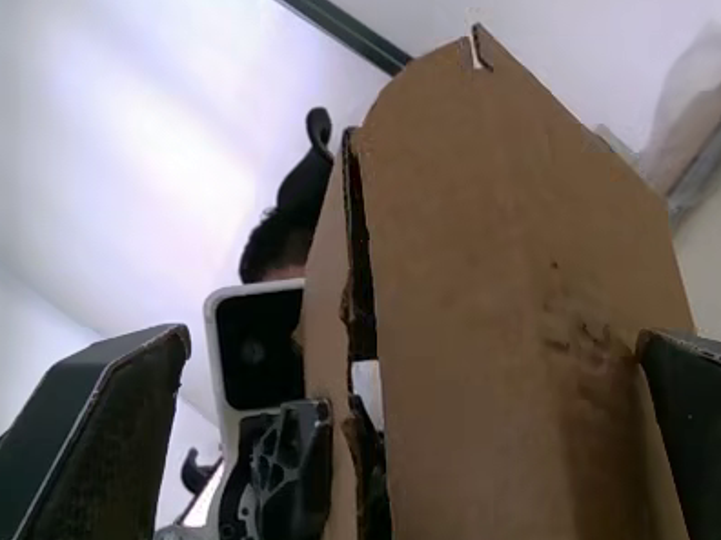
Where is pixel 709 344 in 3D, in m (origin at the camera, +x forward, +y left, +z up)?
(0.086, -0.043, -0.009)

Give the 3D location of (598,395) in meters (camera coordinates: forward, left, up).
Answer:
(0.094, -0.032, -0.017)

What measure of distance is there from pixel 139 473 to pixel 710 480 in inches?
2.59

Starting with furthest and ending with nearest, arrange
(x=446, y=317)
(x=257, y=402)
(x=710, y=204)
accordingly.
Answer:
(x=710, y=204) > (x=257, y=402) > (x=446, y=317)

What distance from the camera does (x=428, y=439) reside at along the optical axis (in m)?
0.093

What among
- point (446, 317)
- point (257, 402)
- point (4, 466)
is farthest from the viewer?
point (257, 402)

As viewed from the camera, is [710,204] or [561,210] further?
[710,204]

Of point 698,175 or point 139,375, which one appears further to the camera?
point 698,175

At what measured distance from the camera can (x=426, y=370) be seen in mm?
96

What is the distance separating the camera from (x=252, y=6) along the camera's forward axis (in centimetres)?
107.3

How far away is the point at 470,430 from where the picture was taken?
0.295 feet

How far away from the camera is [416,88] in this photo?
0.371ft

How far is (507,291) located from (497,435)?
0.062 feet

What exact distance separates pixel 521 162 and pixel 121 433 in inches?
2.61

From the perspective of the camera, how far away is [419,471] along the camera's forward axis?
0.301 ft

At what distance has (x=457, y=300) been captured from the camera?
0.097 meters

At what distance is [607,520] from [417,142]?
6.0 cm

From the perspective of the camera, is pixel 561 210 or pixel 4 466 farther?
pixel 561 210

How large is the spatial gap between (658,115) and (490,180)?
58.9 cm

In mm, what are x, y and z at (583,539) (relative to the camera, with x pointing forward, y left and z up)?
(78, -25, -30)

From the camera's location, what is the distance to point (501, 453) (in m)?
0.086

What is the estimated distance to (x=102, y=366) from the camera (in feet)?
0.249
